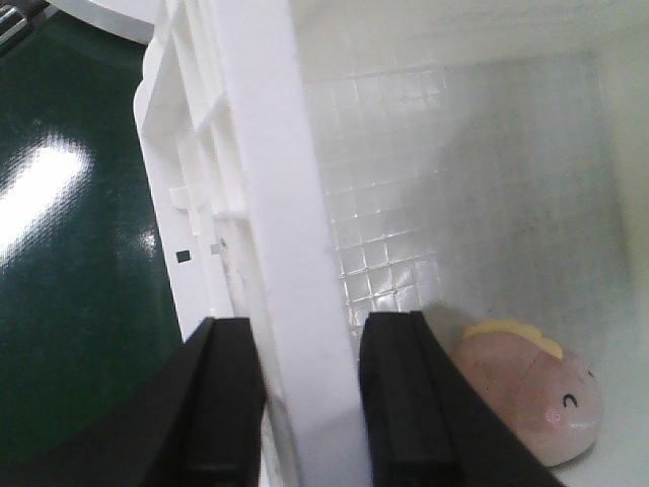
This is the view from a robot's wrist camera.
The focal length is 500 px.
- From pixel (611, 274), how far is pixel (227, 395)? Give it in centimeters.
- 41.7 cm
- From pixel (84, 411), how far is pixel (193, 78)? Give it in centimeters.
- 28.3 cm
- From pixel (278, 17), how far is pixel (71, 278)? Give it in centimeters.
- 32.3 cm
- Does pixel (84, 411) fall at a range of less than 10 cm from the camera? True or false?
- false
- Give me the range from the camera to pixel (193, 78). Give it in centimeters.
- 15.6 cm
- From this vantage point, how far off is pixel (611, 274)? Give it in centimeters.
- 41.1 cm
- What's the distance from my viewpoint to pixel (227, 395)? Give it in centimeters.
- 8.5 cm
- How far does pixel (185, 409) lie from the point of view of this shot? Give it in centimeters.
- 7.6 cm
